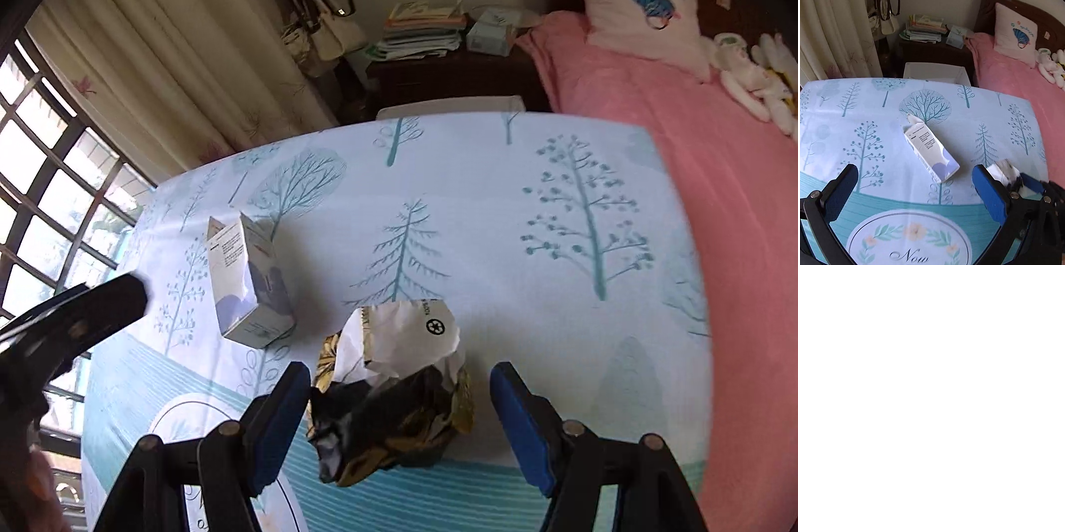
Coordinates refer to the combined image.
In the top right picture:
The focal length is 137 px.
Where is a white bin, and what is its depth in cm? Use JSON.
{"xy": [936, 72], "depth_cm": 65.7}
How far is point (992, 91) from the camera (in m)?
0.286
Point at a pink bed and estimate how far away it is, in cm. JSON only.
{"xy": [1025, 92], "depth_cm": 46.9}
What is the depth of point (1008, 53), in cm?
59.3
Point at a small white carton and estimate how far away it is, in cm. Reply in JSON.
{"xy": [929, 150], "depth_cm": 18.5}
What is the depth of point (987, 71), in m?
0.586
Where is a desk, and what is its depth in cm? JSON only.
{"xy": [830, 132], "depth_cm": 23.2}
